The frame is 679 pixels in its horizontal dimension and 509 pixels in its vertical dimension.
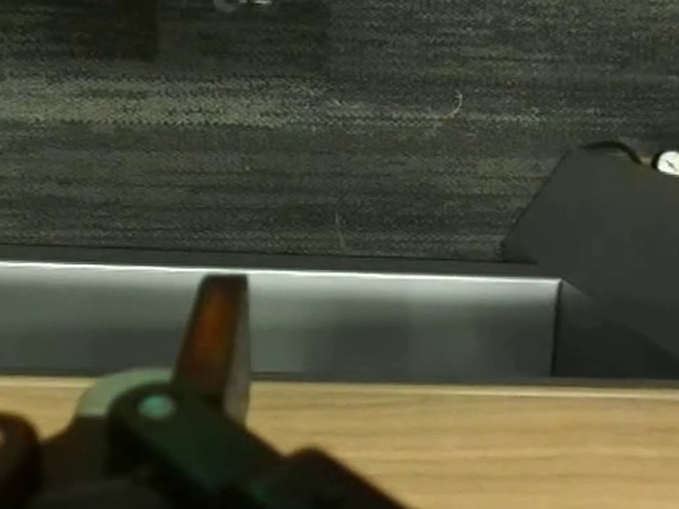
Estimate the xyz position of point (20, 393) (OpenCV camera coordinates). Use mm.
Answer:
(-105, 46, 328)

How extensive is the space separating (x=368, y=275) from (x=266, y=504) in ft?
3.281

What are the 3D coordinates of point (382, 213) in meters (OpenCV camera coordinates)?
(0.063, -0.062, 1.429)

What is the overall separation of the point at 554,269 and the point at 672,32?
48.5 cm

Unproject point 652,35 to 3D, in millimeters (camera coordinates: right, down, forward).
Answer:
(459, -322, 1421)

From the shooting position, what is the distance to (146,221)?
139.2 cm

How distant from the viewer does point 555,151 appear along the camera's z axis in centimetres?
144.0

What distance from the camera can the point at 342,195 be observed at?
1417 mm

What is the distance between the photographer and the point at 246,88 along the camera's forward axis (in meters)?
1.372

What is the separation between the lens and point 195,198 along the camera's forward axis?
1394 millimetres

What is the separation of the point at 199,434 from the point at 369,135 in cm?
130.9

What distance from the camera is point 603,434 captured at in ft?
1.167

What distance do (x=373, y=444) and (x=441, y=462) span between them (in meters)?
0.025

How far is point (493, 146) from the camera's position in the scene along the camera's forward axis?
4.686ft

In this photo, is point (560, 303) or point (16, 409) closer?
point (16, 409)

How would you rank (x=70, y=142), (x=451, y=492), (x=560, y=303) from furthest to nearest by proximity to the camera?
(x=70, y=142) → (x=560, y=303) → (x=451, y=492)

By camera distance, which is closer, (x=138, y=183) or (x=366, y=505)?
(x=366, y=505)

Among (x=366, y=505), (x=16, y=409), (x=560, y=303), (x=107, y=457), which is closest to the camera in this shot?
(x=366, y=505)

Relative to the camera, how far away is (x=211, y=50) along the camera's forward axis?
53.33 inches

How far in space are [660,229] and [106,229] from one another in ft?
2.507

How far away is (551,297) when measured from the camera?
111.3 centimetres

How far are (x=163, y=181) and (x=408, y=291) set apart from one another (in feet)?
1.506

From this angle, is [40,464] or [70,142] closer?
[40,464]
